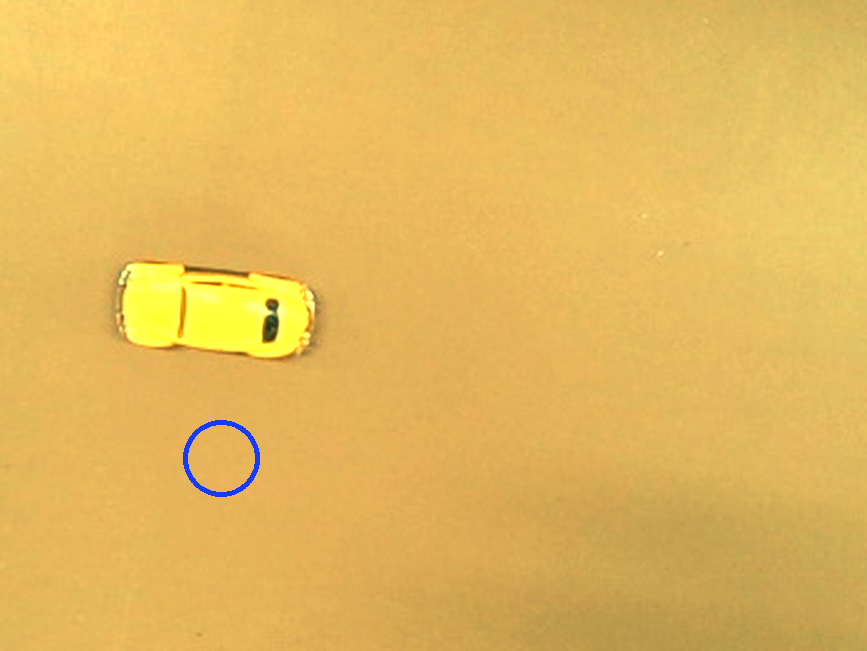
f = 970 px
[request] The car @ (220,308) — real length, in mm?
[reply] 108 mm
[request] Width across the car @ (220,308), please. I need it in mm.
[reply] 45 mm
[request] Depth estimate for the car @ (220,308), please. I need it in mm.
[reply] 532 mm
